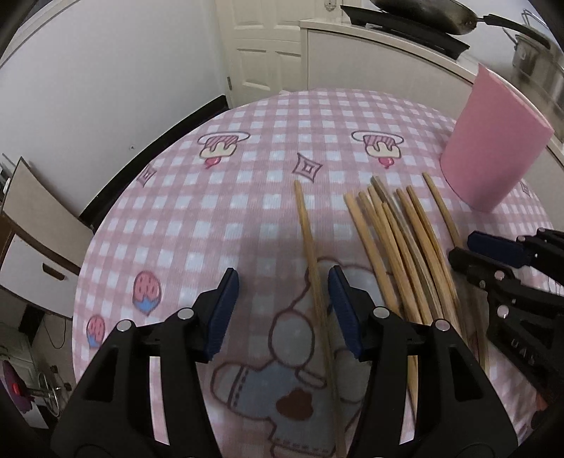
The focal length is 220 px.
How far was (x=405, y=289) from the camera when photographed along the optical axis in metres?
0.113

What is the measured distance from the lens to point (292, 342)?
105mm

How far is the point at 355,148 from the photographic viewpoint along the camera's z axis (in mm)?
181

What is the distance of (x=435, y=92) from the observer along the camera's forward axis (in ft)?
0.921

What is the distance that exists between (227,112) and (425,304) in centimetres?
26.4

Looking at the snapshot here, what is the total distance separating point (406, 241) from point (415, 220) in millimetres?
19

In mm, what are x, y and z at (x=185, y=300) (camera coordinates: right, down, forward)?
(-62, 52, 120)

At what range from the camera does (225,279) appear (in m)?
0.106

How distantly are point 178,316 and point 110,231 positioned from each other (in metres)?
0.140

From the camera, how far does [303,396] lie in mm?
88

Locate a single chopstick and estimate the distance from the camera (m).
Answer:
[312,260], 0.130 m

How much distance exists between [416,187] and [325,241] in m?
0.093

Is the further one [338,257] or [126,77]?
[126,77]

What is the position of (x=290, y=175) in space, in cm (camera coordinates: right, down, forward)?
(0.5, -3.3, 16.8)

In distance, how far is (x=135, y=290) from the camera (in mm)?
122

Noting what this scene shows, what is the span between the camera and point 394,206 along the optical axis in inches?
5.65

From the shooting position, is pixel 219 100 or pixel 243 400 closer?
pixel 243 400

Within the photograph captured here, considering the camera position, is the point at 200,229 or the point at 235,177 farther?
the point at 235,177
